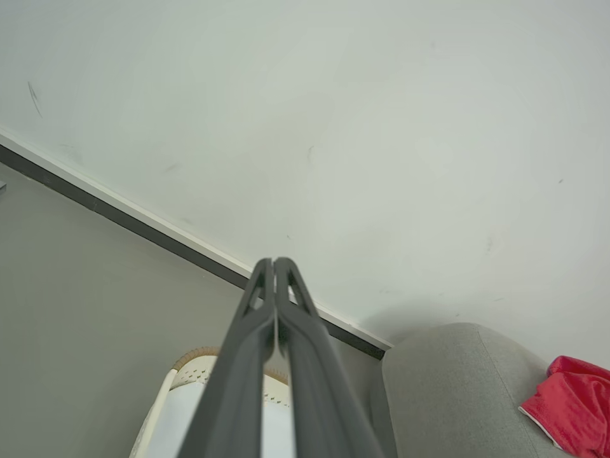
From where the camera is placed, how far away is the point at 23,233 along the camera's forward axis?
0.49 meters

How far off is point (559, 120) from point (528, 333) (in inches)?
22.30

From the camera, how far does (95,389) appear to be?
1.352 feet

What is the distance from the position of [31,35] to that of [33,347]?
49.4 cm

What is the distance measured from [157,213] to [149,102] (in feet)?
0.75

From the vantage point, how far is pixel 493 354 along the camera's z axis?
58.6cm

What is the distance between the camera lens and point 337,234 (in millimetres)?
670

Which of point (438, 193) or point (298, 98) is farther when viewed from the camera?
point (438, 193)

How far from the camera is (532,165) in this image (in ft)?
1.95

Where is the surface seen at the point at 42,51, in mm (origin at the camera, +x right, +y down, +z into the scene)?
(-429, -295, 457)

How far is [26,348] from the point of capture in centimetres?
38.8

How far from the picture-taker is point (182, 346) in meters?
0.55

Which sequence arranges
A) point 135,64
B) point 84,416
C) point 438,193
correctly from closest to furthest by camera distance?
point 84,416, point 135,64, point 438,193

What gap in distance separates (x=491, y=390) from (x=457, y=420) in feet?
0.25

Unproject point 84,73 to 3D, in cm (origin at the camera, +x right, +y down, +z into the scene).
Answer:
(-36.7, -26.3, 48.0)

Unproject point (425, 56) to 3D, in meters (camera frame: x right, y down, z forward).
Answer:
(0.181, -0.259, 0.494)

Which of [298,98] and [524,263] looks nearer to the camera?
[298,98]

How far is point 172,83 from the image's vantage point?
49.7cm

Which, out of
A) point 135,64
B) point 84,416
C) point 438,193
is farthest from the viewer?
point 438,193

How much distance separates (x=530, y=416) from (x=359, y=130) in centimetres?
52.3

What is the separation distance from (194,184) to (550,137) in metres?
0.64

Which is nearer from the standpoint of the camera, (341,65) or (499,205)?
(341,65)

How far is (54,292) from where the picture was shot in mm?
465
